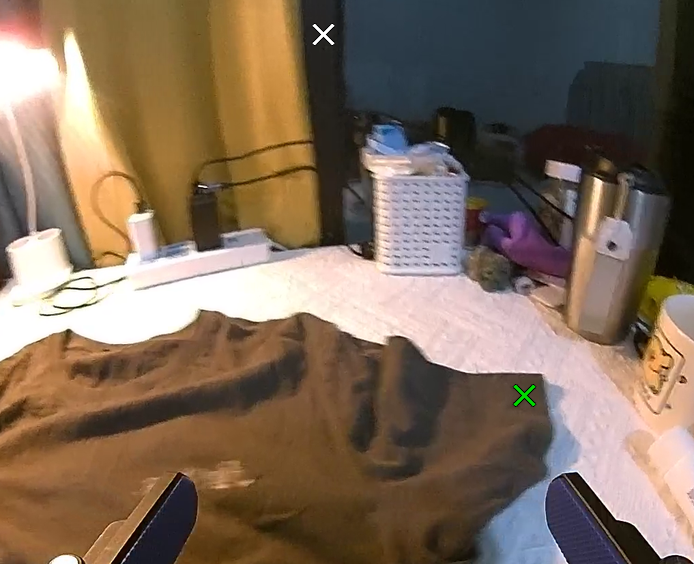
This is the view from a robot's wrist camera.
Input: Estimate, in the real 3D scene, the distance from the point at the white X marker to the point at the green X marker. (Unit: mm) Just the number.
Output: 420
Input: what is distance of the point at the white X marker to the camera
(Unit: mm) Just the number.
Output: 419
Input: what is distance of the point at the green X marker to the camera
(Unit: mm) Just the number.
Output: 275
